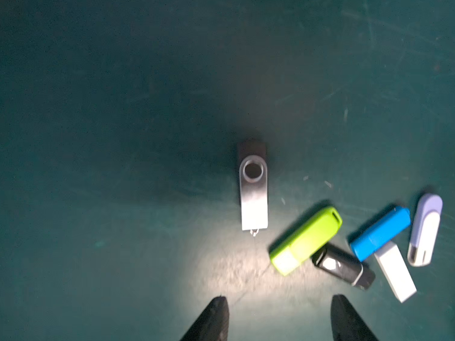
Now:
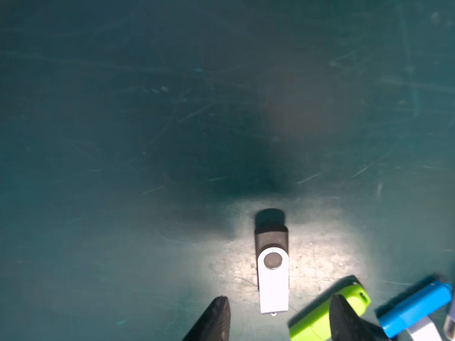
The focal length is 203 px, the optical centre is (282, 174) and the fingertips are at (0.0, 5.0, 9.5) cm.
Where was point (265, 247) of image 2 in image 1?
[246, 157]
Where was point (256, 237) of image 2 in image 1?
[237, 150]
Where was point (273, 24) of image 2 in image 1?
out of view
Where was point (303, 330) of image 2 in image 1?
[282, 251]
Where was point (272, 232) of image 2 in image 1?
[251, 145]
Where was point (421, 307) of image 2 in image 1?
[386, 230]
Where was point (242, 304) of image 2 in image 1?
[225, 224]
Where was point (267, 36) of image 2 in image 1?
out of view
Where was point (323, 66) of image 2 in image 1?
out of view
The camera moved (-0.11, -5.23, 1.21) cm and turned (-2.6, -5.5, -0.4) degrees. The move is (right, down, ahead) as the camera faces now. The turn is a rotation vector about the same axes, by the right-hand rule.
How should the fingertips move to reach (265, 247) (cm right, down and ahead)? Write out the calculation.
Same point in image 1: (246, 157)
Lens distortion: small
Without the rotation = (246, 157) rotated by (2.6, 5.5, 0.4) degrees = (266, 148)
Parallax in y = 148 - 247 = -99 px
Pixels from centre = 148 - 174 = -26 px
Depth = (focal length * move down - pixels from centre * move ahead) / parallax = (203 * (-5.23) - (-26) * 1.21) / (-99) = (-1061.69 - (-31.46)) / (-99) = -1030.23 / (-99) = 10.4 cm
Right of the camera ≈ -0.9 cm
Down from the camera ≈ 3.5 cm
Offset = (right, down, depth) - fingertips = (-0.9, 3.5, 10.4) - (0.0, 5.0, 9.5) = (-0.9, -1.5, 0.9) cm
Between the fingers? maybe
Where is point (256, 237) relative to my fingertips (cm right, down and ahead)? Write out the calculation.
Same point in image 1: (237, 150)
Lens distortion: small
Without the rotation = (237, 150) rotated by (2.6, 5.5, 0.4) degrees = (257, 141)
Parallax in y = 141 - 237 = -96 px
Pixels from centre = 141 - 174 = -33 px
Depth = (focal length * move down - pixels from centre * move ahead) / parallax = (203 * (-5.23) - (-33) * 1.21) / (-96) = (-1061.69 - (-39.93)) / (-96) = -1021.76 / (-96) = 10.6 cm
Right of the camera ≈ -1.3 cm
Down from the camera ≈ 3.0 cm
Offset = (right, down, depth) - fingertips = (-1.3, 3.0, 10.6) - (0.0, 5.0, 9.5) = (-1.3, -2.0, 1.1) cm
Between the fingers? no
